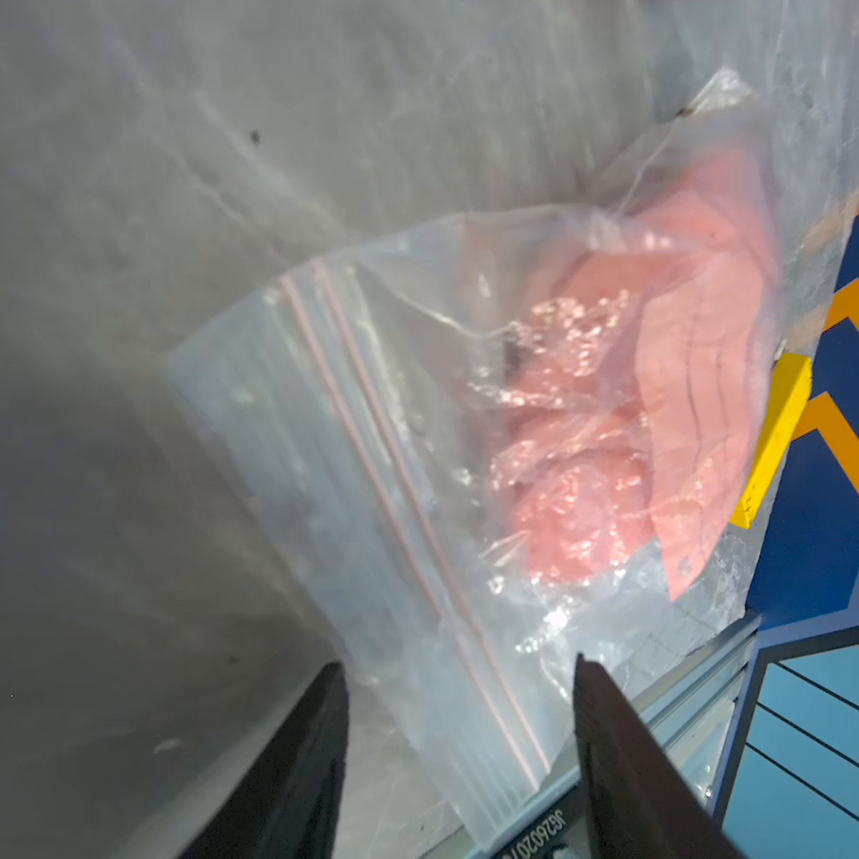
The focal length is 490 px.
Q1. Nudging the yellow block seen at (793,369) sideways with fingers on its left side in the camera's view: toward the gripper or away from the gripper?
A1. Away from the gripper.

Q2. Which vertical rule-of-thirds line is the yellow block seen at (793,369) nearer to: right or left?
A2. Right.

